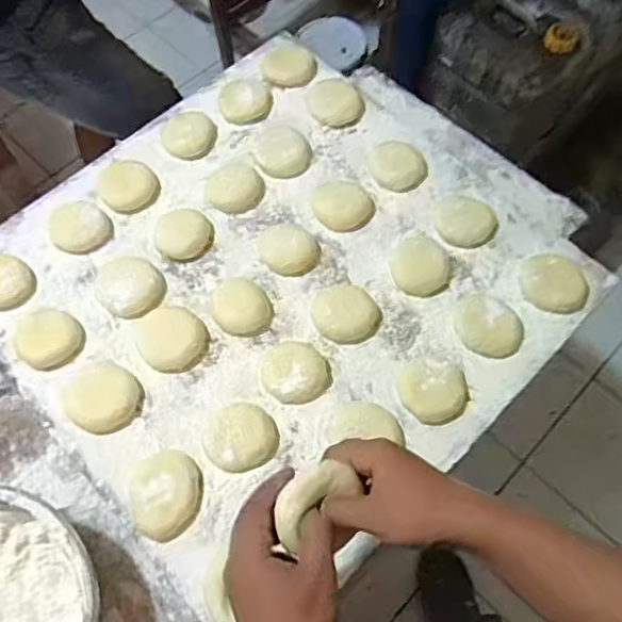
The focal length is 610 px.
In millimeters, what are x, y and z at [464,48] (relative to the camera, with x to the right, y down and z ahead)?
(326, -556, 1287)

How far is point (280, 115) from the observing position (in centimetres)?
82.1

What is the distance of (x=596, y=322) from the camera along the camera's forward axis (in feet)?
5.953

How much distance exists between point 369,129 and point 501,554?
56.7 centimetres

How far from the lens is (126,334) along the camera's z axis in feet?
2.266

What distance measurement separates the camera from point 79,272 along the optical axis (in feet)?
2.380

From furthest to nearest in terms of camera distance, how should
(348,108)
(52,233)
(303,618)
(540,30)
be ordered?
(540,30)
(348,108)
(52,233)
(303,618)

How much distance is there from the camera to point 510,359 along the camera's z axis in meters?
0.664

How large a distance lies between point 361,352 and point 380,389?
47 millimetres

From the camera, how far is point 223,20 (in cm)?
186.0

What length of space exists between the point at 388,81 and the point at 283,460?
60.4cm

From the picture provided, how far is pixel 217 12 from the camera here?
1.842 meters

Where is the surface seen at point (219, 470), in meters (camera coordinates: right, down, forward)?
(-0.093, 0.163, 0.620)

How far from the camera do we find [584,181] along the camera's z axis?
161.6 centimetres

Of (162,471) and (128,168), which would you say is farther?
(128,168)

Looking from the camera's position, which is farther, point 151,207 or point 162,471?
point 151,207

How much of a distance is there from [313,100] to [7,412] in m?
0.555

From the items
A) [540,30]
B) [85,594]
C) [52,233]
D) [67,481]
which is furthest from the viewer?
[540,30]

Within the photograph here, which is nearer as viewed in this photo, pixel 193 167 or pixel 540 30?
pixel 193 167

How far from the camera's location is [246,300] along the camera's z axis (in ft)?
2.228

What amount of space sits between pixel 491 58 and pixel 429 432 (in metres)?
0.943

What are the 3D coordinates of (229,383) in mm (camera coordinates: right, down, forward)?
(-89, 79, 661)

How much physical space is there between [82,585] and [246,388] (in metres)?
0.240
